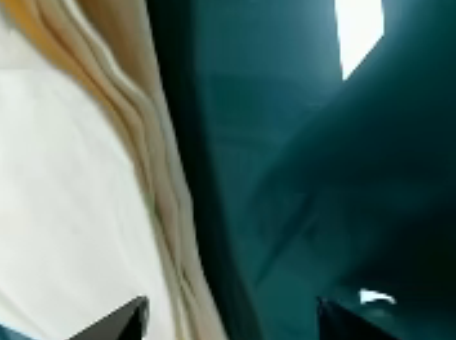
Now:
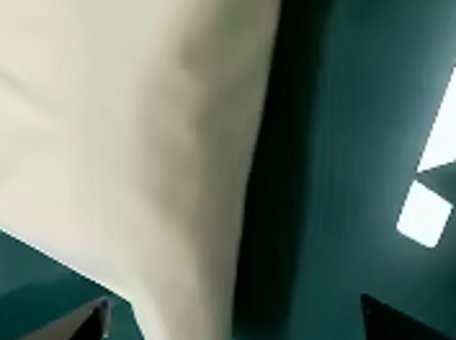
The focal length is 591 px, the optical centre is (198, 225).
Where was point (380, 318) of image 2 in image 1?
on the gripper
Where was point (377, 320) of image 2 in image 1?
on the gripper
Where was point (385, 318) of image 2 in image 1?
on the gripper
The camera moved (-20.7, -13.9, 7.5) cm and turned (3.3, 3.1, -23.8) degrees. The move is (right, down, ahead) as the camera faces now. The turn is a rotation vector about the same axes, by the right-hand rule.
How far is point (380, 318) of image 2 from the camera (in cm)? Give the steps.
Match in image 1: it moves with the camera, so can't triangulate
Estimated depth ≈ 15.3 cm
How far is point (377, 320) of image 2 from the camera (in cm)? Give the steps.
Match in image 1: it moves with the camera, so can't triangulate
Estimated depth ≈ 15.3 cm
